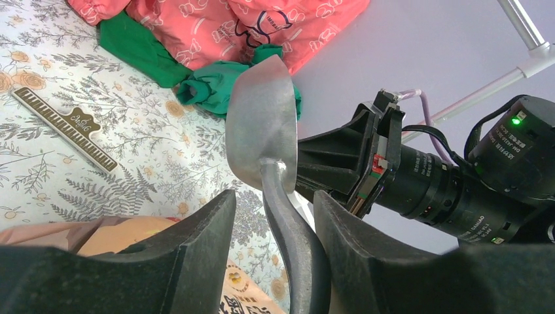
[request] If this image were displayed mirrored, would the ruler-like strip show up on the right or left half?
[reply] right
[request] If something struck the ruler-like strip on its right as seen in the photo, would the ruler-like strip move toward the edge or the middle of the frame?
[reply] the edge
